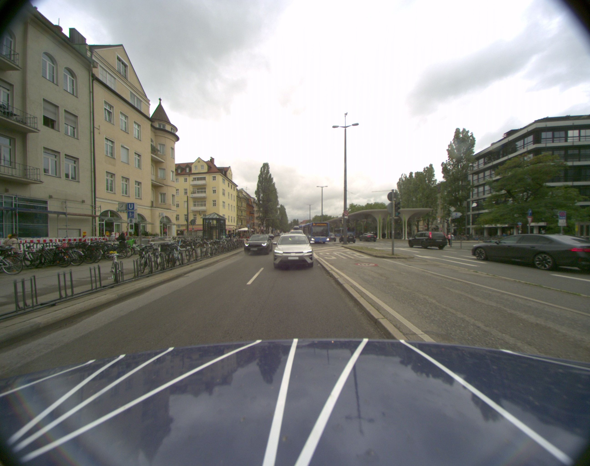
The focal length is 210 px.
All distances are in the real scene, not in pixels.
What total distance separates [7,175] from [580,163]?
246 feet

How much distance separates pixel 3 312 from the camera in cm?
463

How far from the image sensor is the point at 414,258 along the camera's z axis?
1120 centimetres

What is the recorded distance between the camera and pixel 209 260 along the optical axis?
12.3m

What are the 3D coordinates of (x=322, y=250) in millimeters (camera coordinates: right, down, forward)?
(2287, 1290, 17709)

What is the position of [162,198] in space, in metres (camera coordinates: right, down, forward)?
(-20.64, -5.68, 32.03)

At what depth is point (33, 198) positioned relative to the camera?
15964 millimetres

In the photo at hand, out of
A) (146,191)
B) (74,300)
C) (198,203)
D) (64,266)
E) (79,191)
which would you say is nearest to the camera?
(74,300)

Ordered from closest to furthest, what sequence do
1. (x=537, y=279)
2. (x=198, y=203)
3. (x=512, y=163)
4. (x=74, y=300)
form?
(x=74, y=300)
(x=537, y=279)
(x=512, y=163)
(x=198, y=203)

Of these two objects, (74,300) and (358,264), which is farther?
(358,264)

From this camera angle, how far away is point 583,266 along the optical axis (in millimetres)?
7342

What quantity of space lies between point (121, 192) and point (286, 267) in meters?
25.2

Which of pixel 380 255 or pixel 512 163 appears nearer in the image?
pixel 380 255

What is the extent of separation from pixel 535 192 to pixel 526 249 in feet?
64.3

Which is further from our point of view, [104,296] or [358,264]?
[358,264]

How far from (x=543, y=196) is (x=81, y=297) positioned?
35.1 metres

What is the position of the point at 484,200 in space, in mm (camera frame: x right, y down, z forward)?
(22280, -4159, 24437)

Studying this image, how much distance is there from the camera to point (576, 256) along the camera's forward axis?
24.6 ft

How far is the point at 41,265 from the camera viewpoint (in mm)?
9331

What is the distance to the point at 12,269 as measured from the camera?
756 cm

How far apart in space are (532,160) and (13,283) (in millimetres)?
37120

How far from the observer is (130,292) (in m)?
5.89

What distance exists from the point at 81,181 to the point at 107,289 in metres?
20.8
